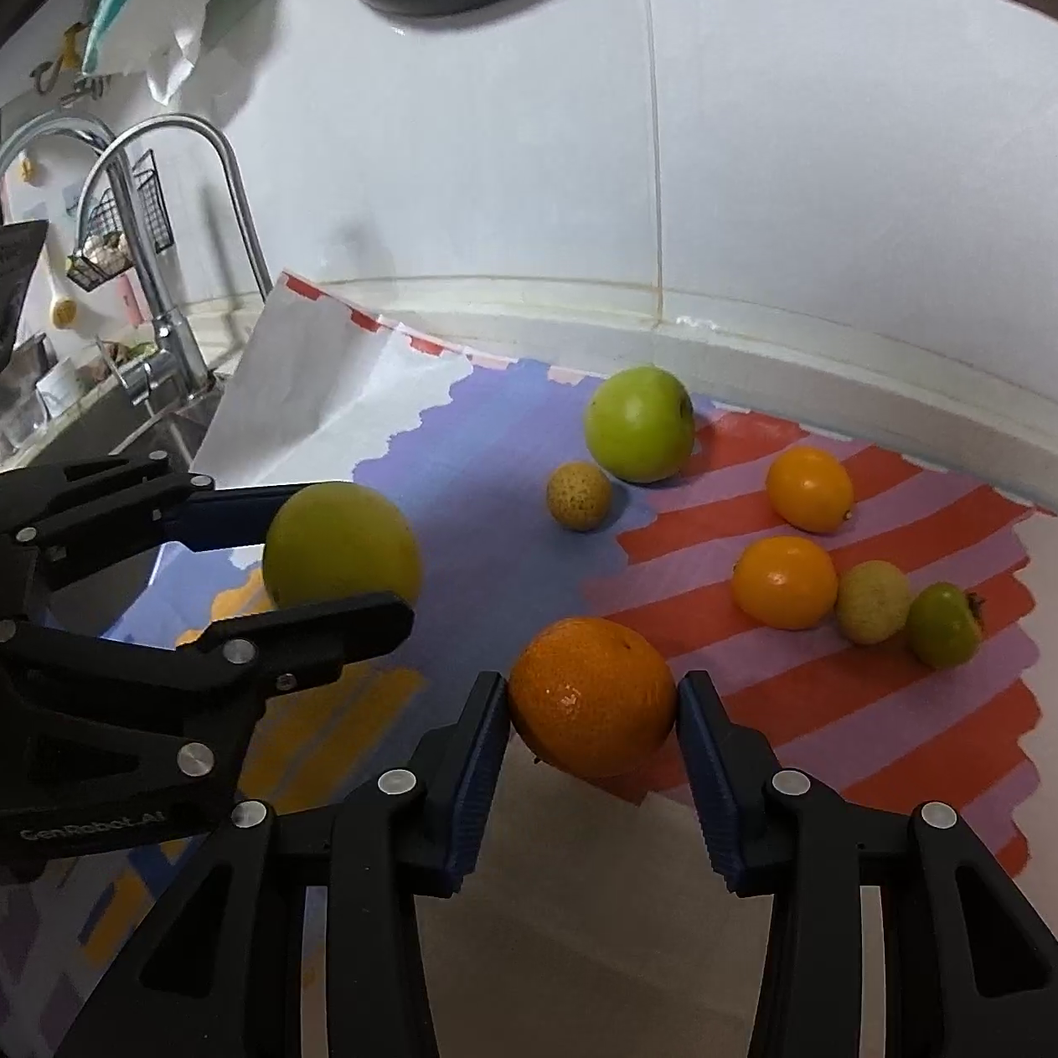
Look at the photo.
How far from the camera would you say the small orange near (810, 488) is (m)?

0.182 metres

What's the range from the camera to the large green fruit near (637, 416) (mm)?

195 millimetres

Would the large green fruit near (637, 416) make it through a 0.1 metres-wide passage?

yes

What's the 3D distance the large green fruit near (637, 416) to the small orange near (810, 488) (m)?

0.072 metres

